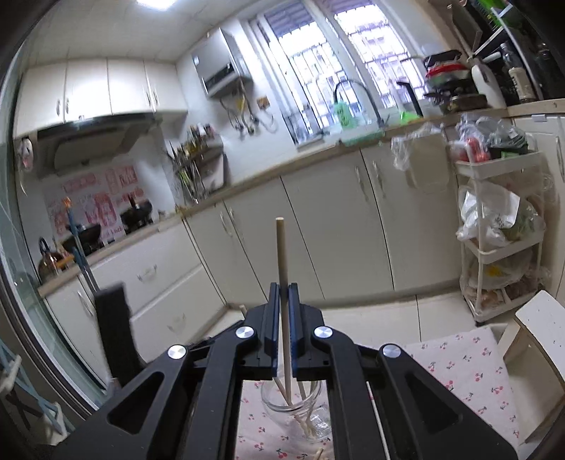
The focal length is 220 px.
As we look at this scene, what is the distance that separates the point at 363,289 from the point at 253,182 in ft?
2.46

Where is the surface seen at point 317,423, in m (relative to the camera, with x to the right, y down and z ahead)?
(0.048, 0.266, 0.209)

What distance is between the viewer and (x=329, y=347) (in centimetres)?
6.8

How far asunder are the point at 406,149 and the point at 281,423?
0.78 metres

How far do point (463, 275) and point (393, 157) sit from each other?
1.871ft

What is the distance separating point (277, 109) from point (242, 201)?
77.5 cm

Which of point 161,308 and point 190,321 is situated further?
point 190,321

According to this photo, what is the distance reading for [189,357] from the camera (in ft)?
0.21

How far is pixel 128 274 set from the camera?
0.92 meters

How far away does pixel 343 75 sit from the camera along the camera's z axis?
3.931 ft

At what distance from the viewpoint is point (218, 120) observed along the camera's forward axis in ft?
5.12

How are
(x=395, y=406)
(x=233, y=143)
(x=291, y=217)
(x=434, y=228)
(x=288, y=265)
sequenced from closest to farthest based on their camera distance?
1. (x=395, y=406)
2. (x=434, y=228)
3. (x=291, y=217)
4. (x=288, y=265)
5. (x=233, y=143)

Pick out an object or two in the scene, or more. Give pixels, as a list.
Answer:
- cherry-print cloth (470, 375)

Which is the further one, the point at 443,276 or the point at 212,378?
the point at 443,276

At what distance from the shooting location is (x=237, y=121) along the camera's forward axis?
4.890ft

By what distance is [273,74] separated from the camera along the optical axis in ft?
4.40

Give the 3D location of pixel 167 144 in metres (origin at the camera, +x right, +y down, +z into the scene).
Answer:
(-1.050, -0.790, 1.679)

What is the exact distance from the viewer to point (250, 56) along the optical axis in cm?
126.7
